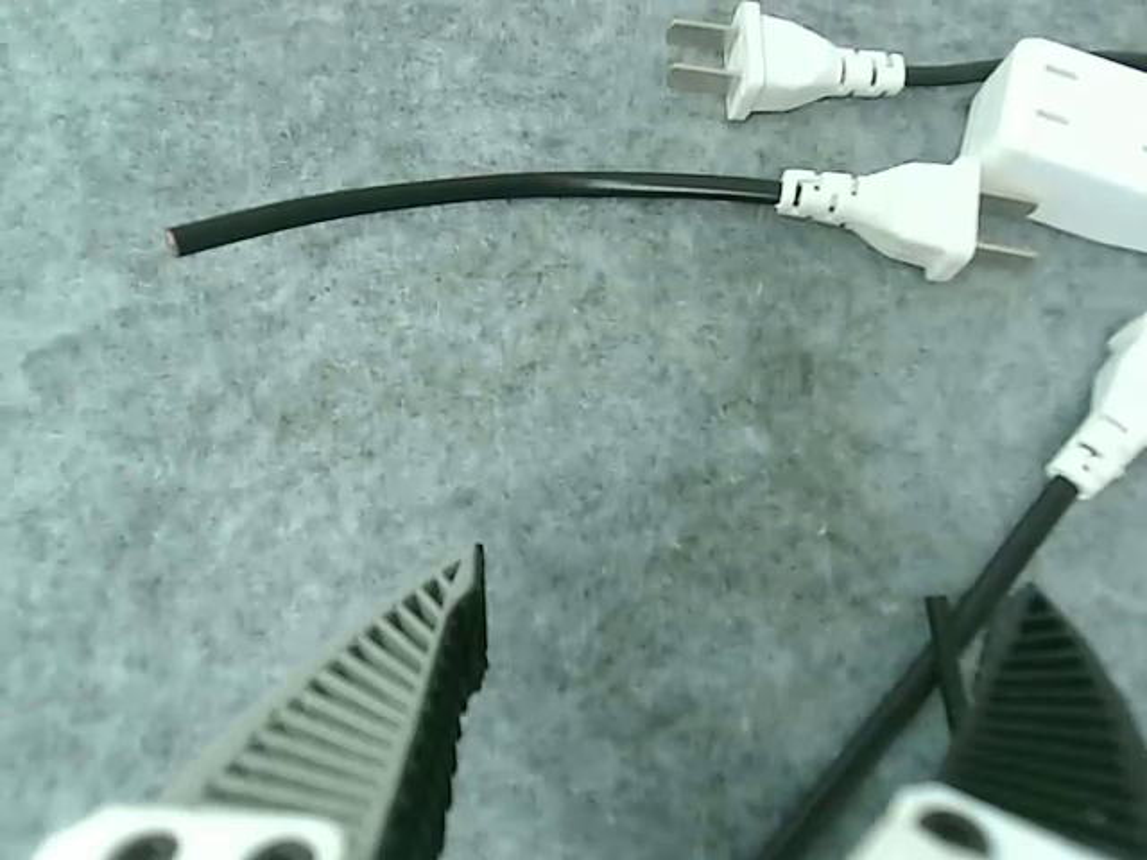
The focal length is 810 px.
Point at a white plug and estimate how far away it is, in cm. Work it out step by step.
Location: (914, 210)
Opposite edges: (899, 168), (906, 263)
Apparent size = sqrt((906 - 899)^2 + (263 - 168)^2) = 95 px
Actual size: about 1.9 cm
Distance = focal length * actual size / apparent size = 810 * 1.9 / 95 = 16.2 cm
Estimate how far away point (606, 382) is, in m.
0.16
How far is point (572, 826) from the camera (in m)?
0.14
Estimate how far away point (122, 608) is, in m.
0.15
